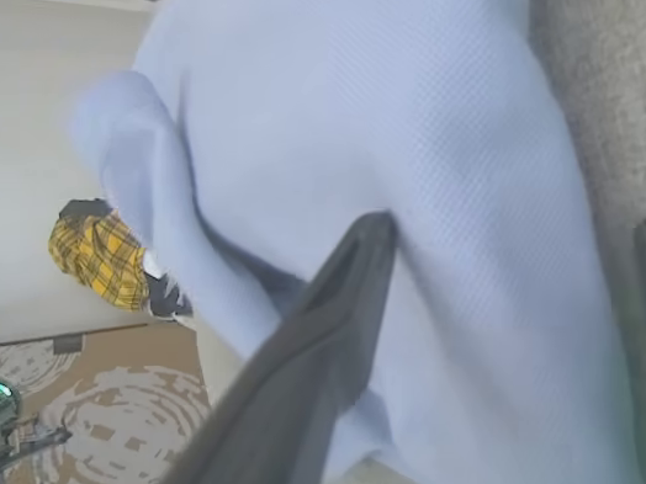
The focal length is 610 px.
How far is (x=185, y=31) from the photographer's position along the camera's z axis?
0.699ft

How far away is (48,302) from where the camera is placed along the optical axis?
1.786 m

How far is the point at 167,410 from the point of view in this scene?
1.900 metres

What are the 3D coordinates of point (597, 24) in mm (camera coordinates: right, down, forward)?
(49, -40, 100)

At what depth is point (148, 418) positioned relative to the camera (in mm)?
1881

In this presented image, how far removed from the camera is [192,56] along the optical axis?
0.209 metres

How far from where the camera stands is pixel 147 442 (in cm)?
186.8

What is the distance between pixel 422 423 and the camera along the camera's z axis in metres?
0.135

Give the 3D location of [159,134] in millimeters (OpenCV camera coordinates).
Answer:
(-54, -38, 229)

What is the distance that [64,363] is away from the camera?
1.862 meters

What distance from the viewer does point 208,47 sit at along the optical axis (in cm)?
19.5
